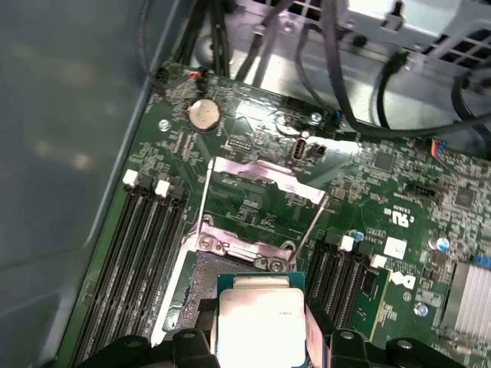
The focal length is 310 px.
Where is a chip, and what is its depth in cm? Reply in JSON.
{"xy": [466, 195], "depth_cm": 20.0}
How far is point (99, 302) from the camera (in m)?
0.19
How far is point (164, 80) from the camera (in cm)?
20.0
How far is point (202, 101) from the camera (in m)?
0.20
